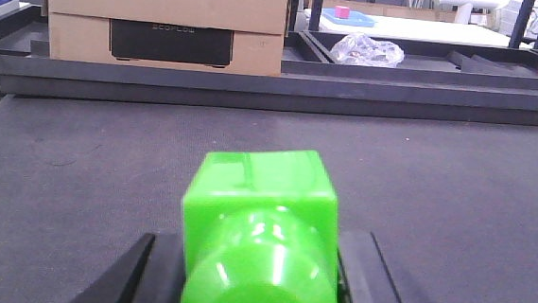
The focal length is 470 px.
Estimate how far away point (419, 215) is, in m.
0.686
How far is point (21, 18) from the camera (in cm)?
152.1
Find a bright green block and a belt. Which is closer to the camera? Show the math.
Bright green block: pixel (258, 209), depth ~ 8.9 cm
Belt: pixel (455, 190), depth ~ 76.7 cm
Depths: 8.9 < 76.7
Closer to the camera: bright green block
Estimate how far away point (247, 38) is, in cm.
93.5
